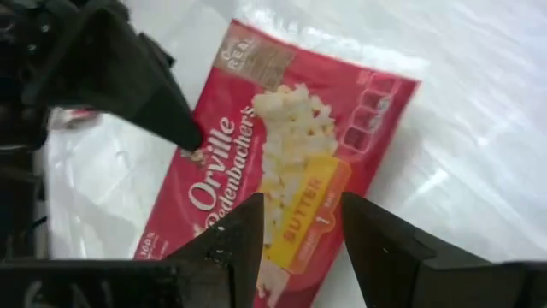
camera distance pixel (186, 55) minus pixel (140, 90):
5.7 in
pixel (484, 210) distance from lens:
5.0 in
closer to camera (pixel (288, 254) vs pixel (379, 40)):
pixel (288, 254)
larger camera distance pixel (43, 181) or pixel (348, 186):
pixel (43, 181)
est. distance pixel (43, 181) to pixel (186, 55):
11.1 in
d(pixel (379, 40), pixel (288, 254)):
5.7 in
